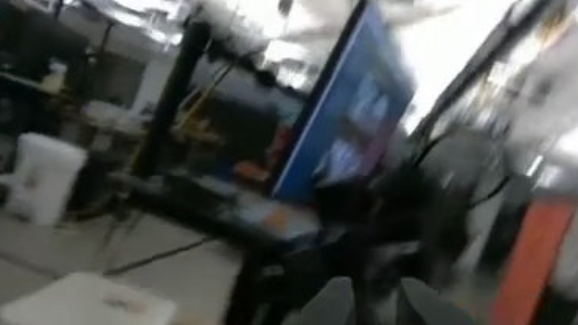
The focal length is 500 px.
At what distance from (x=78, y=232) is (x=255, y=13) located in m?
2.631

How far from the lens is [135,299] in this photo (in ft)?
2.159

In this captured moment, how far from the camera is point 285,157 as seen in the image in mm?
954

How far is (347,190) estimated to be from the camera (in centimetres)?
48.8

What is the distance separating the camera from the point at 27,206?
3750mm

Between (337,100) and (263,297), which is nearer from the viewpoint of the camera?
(263,297)

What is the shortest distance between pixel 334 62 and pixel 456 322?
2.933 ft

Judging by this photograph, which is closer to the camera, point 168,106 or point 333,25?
point 168,106

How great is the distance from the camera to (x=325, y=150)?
1081 mm

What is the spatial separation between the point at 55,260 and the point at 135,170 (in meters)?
2.320

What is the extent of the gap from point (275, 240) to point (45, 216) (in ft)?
10.552

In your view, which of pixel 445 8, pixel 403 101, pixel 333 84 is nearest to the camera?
pixel 333 84

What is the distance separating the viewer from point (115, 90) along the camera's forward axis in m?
5.122

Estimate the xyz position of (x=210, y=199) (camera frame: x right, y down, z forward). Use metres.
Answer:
(-0.178, 0.088, 1.176)

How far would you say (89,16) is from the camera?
509.8cm

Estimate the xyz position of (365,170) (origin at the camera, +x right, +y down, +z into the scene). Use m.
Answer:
(0.221, 0.024, 1.428)

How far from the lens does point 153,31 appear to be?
5130 mm

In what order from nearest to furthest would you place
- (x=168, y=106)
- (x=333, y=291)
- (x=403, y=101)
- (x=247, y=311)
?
(x=333, y=291) → (x=247, y=311) → (x=168, y=106) → (x=403, y=101)

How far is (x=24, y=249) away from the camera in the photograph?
10.483 ft

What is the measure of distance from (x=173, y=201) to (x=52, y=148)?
2.969 m

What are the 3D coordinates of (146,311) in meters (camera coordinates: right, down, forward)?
(-0.178, 0.188, 0.634)

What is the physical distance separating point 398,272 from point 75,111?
4.231 meters
